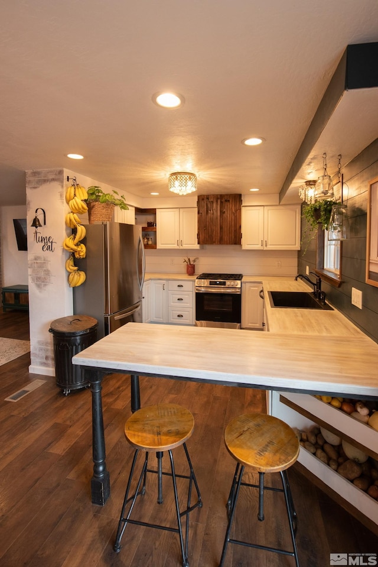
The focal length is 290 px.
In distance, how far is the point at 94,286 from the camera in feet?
10.3

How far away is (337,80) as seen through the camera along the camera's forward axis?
1.23m

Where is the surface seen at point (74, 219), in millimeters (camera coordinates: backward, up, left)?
(-2918, 642, 1146)

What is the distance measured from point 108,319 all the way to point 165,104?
218 centimetres

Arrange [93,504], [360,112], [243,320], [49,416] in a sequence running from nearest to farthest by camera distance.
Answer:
[360,112], [93,504], [49,416], [243,320]

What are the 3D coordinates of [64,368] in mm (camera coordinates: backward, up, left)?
(-2840, -826, 1207)

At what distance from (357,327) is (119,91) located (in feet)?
6.48

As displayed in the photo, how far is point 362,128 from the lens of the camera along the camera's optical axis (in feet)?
4.76

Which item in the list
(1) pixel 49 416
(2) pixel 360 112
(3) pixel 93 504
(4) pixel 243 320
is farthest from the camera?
(4) pixel 243 320

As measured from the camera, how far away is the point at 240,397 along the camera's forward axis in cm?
288

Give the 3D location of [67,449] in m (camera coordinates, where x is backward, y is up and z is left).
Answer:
(-2.10, -1.19, 0.88)

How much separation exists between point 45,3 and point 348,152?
170 centimetres

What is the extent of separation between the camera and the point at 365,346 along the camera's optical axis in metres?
1.55

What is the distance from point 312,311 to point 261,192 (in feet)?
8.35

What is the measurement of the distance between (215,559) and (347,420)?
0.90 metres

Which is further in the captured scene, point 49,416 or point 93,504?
point 49,416

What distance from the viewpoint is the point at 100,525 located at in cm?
152

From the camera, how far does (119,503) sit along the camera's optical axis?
1.65 metres

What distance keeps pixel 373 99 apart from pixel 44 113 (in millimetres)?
1691

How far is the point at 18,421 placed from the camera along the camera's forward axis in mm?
2434

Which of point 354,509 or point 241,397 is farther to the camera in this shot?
point 241,397

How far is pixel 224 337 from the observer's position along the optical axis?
1.71 metres
